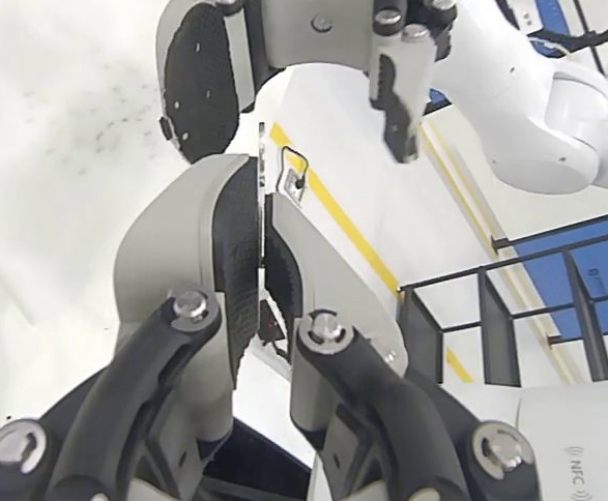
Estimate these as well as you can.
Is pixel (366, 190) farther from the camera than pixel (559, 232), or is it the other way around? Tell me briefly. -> The more distant is pixel (559, 232).
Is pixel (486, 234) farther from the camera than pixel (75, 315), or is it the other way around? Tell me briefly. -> The more distant is pixel (486, 234).
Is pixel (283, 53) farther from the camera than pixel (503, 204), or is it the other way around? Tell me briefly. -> The more distant is pixel (503, 204).
